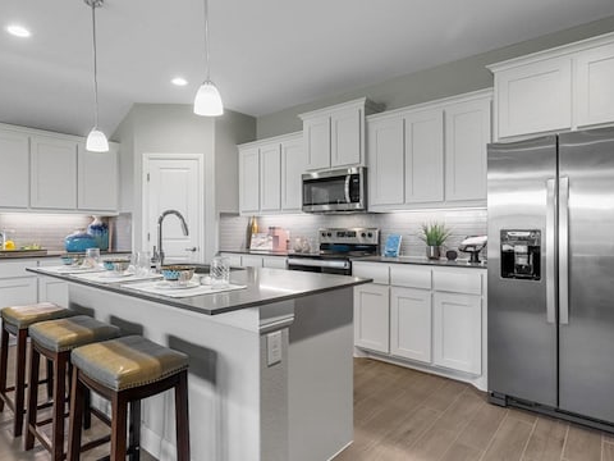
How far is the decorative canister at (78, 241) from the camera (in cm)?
491.4
